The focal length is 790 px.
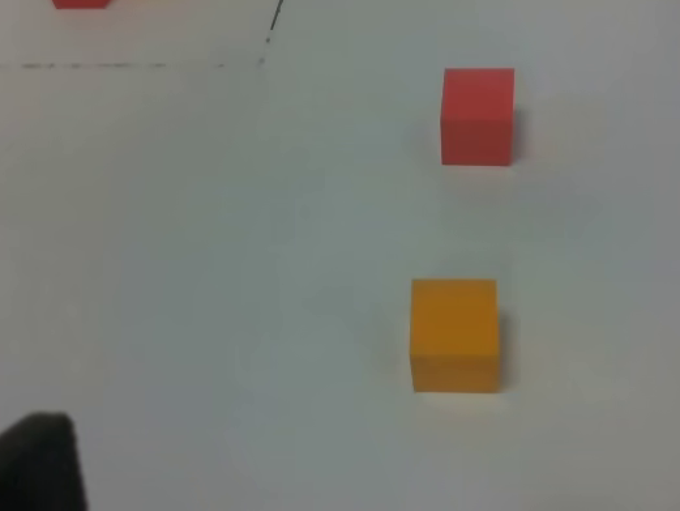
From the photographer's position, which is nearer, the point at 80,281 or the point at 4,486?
the point at 4,486

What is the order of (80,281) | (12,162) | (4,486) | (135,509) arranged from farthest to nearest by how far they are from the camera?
(12,162) > (80,281) > (135,509) > (4,486)

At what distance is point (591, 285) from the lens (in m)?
0.41

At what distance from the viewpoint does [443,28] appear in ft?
1.80

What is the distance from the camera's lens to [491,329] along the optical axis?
36.1cm

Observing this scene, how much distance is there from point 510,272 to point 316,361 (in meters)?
0.11

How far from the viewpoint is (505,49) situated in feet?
1.74

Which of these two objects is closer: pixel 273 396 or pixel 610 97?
pixel 273 396

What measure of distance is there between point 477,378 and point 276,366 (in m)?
0.10

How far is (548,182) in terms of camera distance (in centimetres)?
45.7

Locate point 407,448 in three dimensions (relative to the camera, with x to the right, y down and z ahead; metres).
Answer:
(0.031, 0.089, 0.369)

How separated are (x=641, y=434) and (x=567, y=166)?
0.547 ft

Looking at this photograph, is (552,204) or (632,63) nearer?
(552,204)

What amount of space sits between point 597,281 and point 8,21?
457 millimetres

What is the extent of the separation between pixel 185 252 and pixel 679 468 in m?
0.27

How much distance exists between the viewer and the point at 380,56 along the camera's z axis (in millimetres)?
536

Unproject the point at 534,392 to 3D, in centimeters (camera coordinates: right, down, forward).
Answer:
(9.3, 6.5, 38.0)

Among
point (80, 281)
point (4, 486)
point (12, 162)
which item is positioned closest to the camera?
point (4, 486)

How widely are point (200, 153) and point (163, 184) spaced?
0.103 ft

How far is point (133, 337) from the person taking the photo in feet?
1.37

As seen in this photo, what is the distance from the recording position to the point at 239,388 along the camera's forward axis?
0.40m

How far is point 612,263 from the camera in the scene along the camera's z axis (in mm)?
421

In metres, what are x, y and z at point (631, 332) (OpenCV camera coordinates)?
(0.145, 0.038, 0.395)
